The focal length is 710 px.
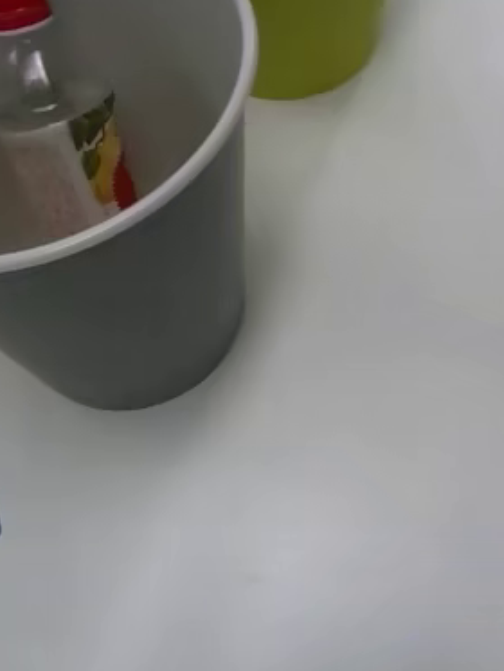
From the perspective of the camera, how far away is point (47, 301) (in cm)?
28.8

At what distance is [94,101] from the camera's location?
0.376m

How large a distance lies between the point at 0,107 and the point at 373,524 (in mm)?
323

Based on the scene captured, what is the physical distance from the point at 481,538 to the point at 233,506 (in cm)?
14.7

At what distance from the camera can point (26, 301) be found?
11.17 inches

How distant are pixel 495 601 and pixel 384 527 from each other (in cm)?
7.3

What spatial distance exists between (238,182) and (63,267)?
0.100 metres

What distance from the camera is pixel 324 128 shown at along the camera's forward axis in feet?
1.794

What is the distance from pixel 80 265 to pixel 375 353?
0.826 ft

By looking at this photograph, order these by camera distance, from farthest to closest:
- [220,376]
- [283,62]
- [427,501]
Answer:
1. [283,62]
2. [220,376]
3. [427,501]

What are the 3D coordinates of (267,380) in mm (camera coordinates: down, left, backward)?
(29, -10, -465)

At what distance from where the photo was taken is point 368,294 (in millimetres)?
485

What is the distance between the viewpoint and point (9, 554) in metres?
0.432

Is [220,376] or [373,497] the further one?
[220,376]

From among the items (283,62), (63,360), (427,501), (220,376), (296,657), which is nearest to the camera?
(63,360)

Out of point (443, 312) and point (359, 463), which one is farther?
point (443, 312)

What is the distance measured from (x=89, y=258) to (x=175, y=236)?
41 millimetres

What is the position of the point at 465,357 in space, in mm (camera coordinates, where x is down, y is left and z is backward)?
(14, -140, -460)

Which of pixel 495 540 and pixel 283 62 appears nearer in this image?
pixel 495 540

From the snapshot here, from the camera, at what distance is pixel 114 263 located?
0.276m

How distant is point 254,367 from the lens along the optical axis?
469 mm

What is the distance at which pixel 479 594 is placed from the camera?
0.403 meters

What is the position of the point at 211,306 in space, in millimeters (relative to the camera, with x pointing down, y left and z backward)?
(-16, 22, -385)
